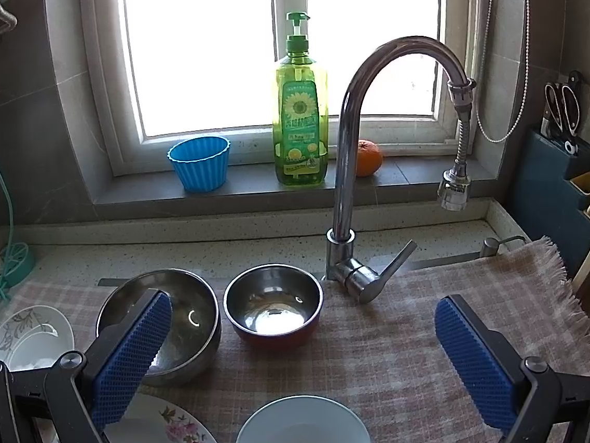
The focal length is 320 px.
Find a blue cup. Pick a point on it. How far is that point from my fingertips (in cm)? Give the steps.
Where the fingertips would meet: at (303, 290), depth ≈ 12.9 cm
Blue cup: at (196, 163), depth ≈ 49.8 cm
Ahead = object depth − fingertip depth = 49.8 − 12.9 = 36.9 cm
Right of the fingertips ≈ -16.9 cm
Down from the fingertips ≈ -9.9 cm
Total distance = √(ahead² + right² + down²) = √(36.9² + (-16.9)² + (-9.9)²) = 41.8 cm
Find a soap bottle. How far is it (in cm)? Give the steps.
Position in the image: (300, 81)
Edges: (274, 98), (327, 98)
Size in the image = 327 − 274 = 53 px
True size ≈ 8.2 cm
Distance = focal length × true size / size in the image = 320 × 8.2 / 53 = 49.5 cm
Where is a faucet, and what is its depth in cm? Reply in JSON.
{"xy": [355, 276], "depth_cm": 38.9}
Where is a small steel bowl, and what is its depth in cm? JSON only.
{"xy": [274, 301], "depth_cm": 38.3}
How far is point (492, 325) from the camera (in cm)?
34.6
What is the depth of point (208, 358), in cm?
28.2
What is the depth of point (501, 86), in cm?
49.8
